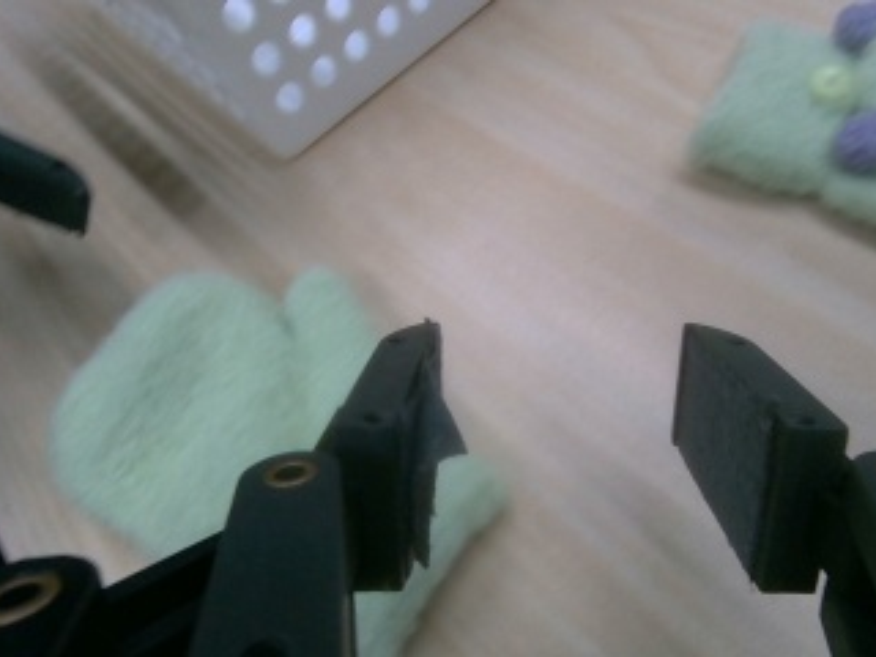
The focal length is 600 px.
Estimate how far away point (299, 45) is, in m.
0.188
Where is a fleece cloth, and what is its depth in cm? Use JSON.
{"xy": [209, 390], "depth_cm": 14.9}
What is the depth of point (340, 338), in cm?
15.4
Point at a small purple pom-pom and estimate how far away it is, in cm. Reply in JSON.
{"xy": [866, 138], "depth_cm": 15.4}
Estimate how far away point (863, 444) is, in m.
0.135
